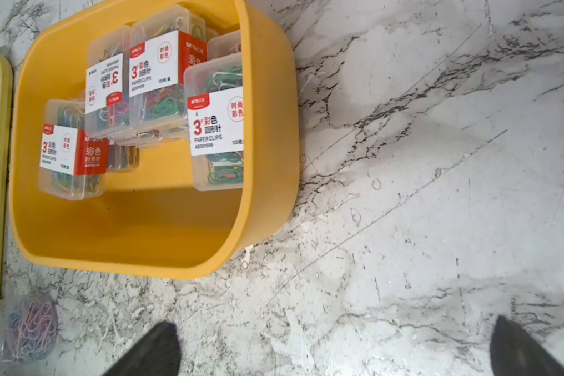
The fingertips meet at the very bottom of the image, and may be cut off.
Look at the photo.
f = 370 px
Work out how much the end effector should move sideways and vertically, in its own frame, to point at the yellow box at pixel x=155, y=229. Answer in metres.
Left: 0.146 metres, then down: 0.108 metres
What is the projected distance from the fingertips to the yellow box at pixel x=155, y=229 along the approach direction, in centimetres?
Roughly 17.2 centimetres
